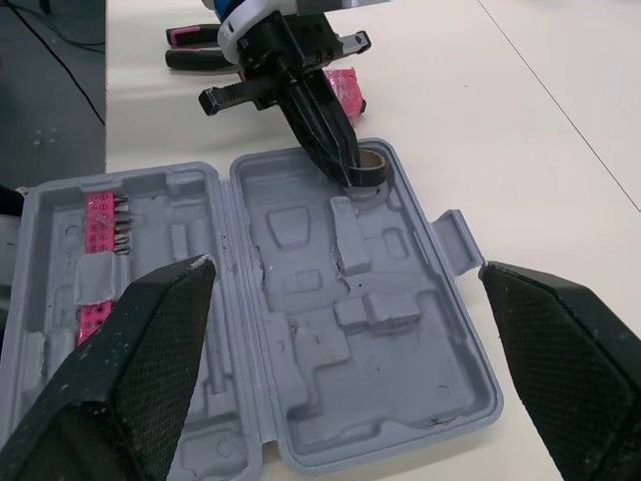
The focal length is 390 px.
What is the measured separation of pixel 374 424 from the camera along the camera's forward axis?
8.15 inches

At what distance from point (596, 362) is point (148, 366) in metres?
0.07

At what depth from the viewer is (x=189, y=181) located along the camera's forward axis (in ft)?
0.84

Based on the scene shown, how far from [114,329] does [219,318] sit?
158mm

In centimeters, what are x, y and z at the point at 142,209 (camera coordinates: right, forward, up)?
(-12.0, 26.1, 2.4)

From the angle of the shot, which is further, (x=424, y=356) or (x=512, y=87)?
(x=512, y=87)

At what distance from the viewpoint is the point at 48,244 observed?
240 mm

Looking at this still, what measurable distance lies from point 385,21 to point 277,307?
1.083 ft

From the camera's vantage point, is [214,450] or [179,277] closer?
[179,277]

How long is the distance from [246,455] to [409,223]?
0.17 meters

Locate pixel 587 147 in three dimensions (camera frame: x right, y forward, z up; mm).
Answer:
(233, 336, 86)

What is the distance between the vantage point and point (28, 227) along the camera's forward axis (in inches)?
9.00

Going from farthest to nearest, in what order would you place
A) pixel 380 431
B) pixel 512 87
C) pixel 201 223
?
pixel 512 87 > pixel 201 223 > pixel 380 431

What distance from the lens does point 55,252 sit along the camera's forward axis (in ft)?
0.79

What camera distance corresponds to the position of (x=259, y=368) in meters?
0.20

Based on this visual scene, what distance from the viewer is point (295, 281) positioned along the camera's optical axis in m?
0.25

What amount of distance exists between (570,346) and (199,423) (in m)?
0.18

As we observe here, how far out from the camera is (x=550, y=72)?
0.38 m

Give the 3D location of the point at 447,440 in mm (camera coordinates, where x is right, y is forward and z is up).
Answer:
(63, 192, -96)

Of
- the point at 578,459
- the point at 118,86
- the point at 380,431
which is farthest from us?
the point at 118,86

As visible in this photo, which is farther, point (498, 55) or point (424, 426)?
point (498, 55)

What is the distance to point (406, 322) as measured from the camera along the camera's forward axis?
0.23m

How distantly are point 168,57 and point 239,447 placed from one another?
0.31 m
